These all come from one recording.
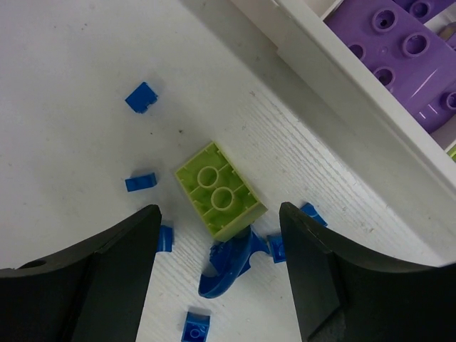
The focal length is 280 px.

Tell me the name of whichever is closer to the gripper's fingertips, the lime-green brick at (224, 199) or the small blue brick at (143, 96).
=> lime-green brick
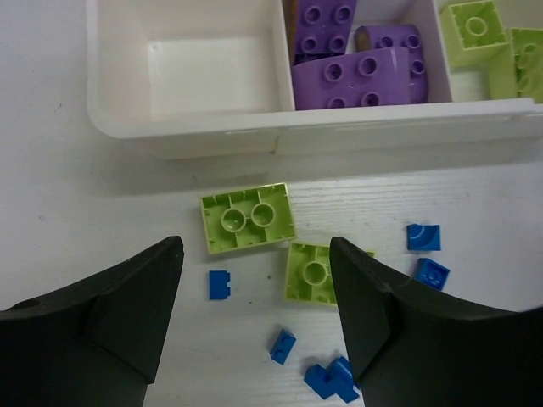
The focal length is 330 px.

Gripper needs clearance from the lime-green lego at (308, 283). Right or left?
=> left
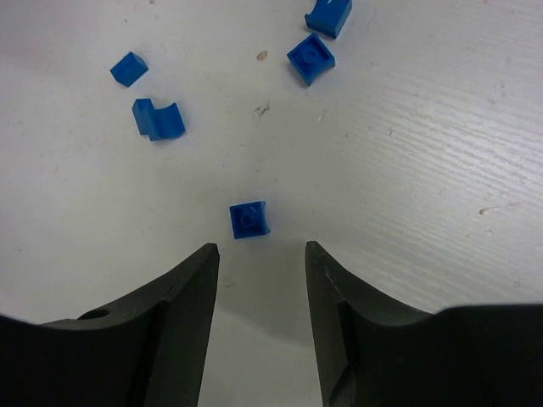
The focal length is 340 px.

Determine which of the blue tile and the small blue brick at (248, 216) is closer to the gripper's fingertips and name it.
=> small blue brick
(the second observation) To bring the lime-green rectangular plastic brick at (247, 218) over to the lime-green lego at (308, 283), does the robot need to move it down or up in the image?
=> down
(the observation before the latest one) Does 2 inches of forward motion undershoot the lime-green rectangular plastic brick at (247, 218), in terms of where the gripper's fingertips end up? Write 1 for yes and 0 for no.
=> 0
